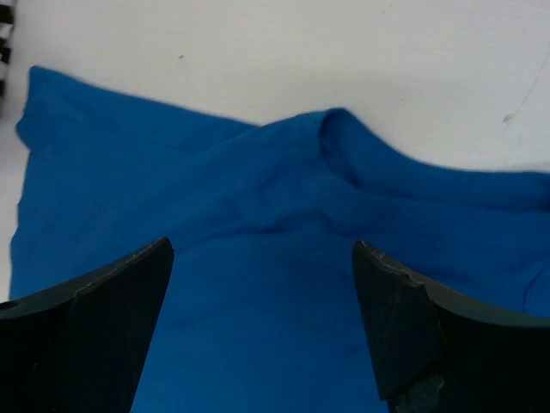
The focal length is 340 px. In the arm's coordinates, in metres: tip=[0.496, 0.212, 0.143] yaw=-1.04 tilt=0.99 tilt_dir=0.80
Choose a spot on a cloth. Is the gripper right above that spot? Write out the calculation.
Cloth: pixel (264, 208)
Where the gripper would land: (323, 240)
Gap right in the picture ≈ -0.049 m
Gap up in the picture ≈ 0.024 m
Picture right, in the arm's axes = (cos(yaw), sin(yaw)) = (cos(-1.04), sin(-1.04)) = (0.506, -0.862)
Picture up, in the arm's axes = (-sin(yaw), cos(yaw)) = (0.862, 0.506)
Move = gap right × picture right + gap up × picture up = -0.049 × (0.506, -0.862) + 0.024 × (0.862, 0.506) = (-0.004, 0.054) m
New position = tip + move = (0.496, 0.212) + (-0.004, 0.054) = (0.492, 0.266) m
Length of the move = √((-0.004)² + 0.054²) = 0.054 m
Lined up (within 0.02 m)? 0.054 ≥ 0.02, so no
